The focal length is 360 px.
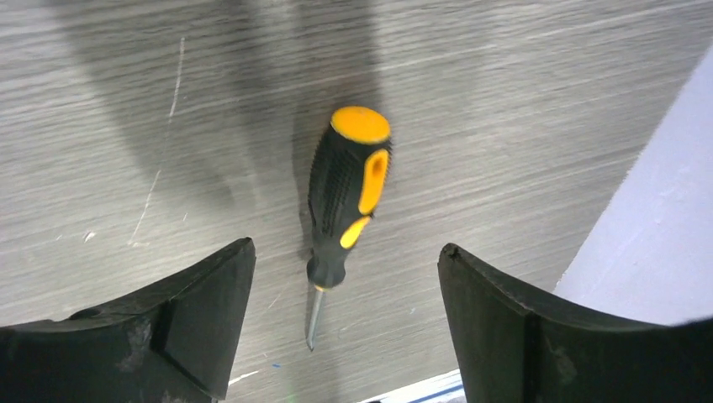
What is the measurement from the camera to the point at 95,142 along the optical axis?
12.3 cm

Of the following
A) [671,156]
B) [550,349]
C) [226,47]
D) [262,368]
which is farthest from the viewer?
[262,368]

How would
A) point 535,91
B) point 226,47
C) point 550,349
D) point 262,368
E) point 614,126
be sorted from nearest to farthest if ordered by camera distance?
point 550,349 → point 226,47 → point 535,91 → point 614,126 → point 262,368

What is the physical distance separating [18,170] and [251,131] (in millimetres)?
79

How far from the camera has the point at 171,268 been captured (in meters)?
0.176

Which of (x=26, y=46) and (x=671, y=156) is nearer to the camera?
(x=26, y=46)

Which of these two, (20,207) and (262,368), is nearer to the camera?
(20,207)

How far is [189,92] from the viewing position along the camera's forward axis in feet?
0.396

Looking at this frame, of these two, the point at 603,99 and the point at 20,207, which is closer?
the point at 20,207

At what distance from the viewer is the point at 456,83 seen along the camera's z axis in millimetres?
147

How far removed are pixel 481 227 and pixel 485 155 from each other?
6.0 cm

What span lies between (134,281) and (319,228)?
0.097 m

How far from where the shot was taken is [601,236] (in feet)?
0.908

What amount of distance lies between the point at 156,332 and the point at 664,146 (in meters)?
0.275

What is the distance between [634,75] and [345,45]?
14.5 cm

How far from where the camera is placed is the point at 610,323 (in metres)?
0.066

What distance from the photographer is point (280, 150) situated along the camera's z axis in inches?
5.76

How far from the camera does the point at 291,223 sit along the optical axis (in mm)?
177

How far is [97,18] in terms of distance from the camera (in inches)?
3.93

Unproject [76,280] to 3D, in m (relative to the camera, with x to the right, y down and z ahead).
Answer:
(-0.125, 0.034, 0.163)

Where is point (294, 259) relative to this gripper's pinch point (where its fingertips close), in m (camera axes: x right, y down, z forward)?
(-0.028, 0.011, 0.048)

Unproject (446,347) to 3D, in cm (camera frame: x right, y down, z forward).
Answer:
(9.3, 14.0, 35.9)

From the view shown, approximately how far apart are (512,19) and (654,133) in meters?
0.141

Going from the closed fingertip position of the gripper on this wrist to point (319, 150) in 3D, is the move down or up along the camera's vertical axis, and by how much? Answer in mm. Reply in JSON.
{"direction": "up", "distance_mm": 38}

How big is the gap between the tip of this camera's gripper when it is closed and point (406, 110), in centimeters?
6.3

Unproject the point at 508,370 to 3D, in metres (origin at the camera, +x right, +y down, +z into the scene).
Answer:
(0.037, 0.039, 0.085)

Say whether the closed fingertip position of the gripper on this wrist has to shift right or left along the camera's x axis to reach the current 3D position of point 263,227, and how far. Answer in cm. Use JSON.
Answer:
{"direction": "left", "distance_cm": 3.9}
